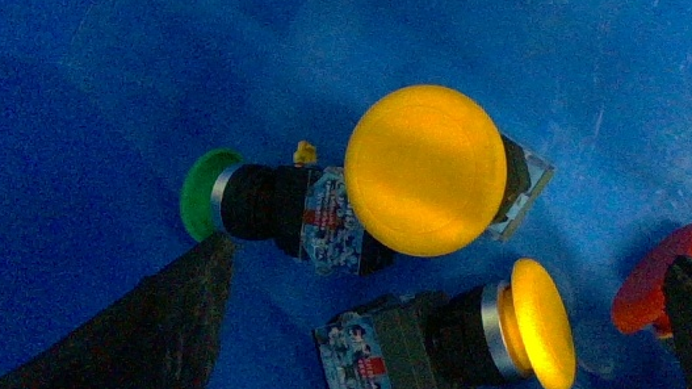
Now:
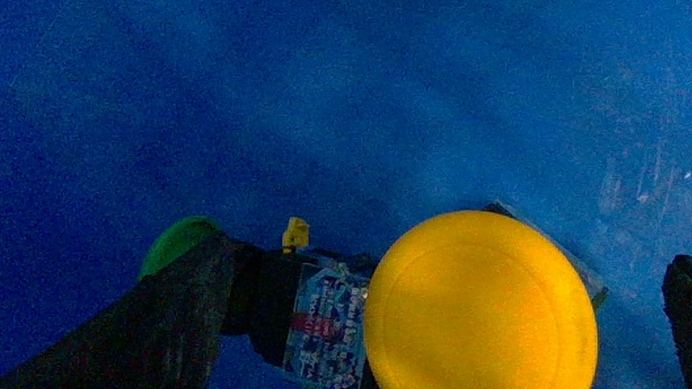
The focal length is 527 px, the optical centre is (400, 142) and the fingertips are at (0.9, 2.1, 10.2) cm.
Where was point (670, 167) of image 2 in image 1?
[606, 69]
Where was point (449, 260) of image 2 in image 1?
[399, 119]
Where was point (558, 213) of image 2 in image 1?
[518, 117]
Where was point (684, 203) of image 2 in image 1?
[619, 96]
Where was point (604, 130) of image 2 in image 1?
[551, 45]
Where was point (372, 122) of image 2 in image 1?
[363, 62]
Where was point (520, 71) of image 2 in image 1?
[481, 5]
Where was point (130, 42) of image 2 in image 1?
[159, 20]
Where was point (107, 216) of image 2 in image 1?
[154, 167]
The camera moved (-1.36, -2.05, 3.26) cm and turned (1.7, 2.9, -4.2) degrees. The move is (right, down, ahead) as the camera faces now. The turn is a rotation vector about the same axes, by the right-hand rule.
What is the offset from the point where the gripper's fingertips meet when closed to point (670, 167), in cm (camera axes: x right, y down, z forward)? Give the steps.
Match in image 1: (606, 69)
Lens distortion: small
Corrected for the turn = (606, 69) rotated by (-1.7, -2.9, 4.2) degrees = (579, 100)
Shift in x = 579 − 670 = -91 px
Pixels from centre = 579 − 400 = 179 px
Depth = (focal length × move right − pixels from centre × move ahead) / shift = (527 × (-1.36) − 179 × 3.26) / (-91) = (-716.72 − 583.54) / (-91) = -1300.26 / (-91) = 14.3 cm
Right of the camera = (x − centre x) × depth / focal length = (670 − 400) × 14.3 / 527 = 7.3 cm
Down from the camera = (y − centre y) × depth / focal length = (167 − 142) × 14.3 / 527 = 0.7 cm
Offset = (right, down, depth) − fingertips = (7.3, 0.7, 14.3) − (0.9, 2.1, 10.2) = (6.4, -1.4, 4.1) cm
Between the fingers? no
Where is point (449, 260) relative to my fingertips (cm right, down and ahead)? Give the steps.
Match in image 1: (399, 119)
Lens distortion: small
Corrected for the turn = (399, 119) rotated by (-1.7, -2.9, 4.2) degrees = (373, 134)
Shift in y = 134 − 260 = -126 px
Pixels from centre = 134 − 142 = -8 px
Depth = (focal length × move down − pixels from centre × move ahead) / shift = (527 × (-2.05) − (-8) × 3.26) / (-126) = (-1080.35 − (-26.08)) / (-126) = -1054.27 / (-126) = 8.4 cm
Right of the camera = (x − centre x) × depth / focal length = (449 − 400) × 8.4 / 527 = 0.8 cm
Down from the camera = (y − centre y) × depth / focal length = (260 − 142) × 8.4 / 527 = 1.9 cm
Offset = (right, down, depth) − fingertips = (0.8, 1.9, 8.4) − (0.9, 2.1, 10.2) = (-0.1, -0.2, -1.8) cm
Between the fingers? maybe
